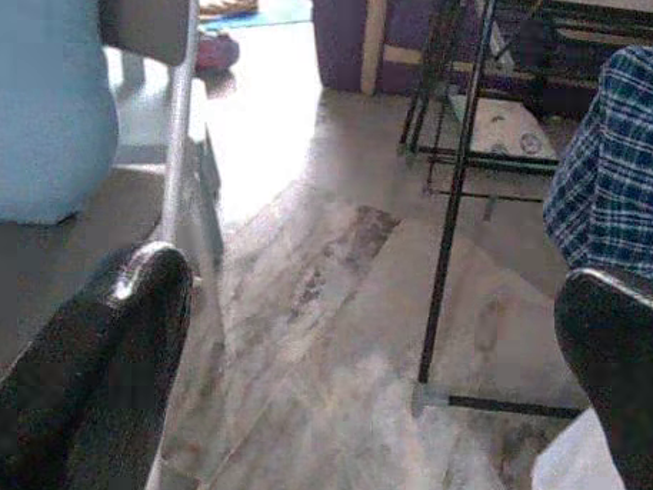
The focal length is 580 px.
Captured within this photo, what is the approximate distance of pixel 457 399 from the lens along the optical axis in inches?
37.20

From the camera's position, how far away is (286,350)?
1042 millimetres

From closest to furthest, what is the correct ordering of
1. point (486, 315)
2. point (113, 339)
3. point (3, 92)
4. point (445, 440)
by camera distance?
point (113, 339), point (3, 92), point (445, 440), point (486, 315)

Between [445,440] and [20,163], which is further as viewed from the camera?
[445,440]

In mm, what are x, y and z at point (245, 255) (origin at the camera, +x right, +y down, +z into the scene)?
(-168, 21, 1220)

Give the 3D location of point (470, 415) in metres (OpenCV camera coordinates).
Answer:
(0.242, 0.285, 0.967)

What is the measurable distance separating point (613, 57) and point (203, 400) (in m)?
0.782

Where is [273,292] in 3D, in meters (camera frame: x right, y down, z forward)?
(-0.102, 0.093, 1.148)

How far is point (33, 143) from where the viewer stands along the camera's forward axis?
61.0cm

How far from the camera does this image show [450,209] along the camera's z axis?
2.786 ft

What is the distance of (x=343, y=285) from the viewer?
117.5 centimetres

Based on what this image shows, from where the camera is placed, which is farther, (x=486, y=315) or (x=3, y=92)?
(x=486, y=315)

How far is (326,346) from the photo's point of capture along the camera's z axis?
1.054 meters

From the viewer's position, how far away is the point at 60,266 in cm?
61.6

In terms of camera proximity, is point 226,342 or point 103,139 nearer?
point 103,139

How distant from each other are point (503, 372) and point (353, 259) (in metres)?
0.382

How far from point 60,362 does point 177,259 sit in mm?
33

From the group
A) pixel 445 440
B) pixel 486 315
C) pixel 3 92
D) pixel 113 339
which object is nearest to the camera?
pixel 113 339

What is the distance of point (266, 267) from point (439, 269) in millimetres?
441

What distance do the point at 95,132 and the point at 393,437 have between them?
629mm

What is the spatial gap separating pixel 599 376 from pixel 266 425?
2.919ft

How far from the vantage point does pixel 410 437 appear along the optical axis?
36.44 inches

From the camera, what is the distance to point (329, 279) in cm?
118.7
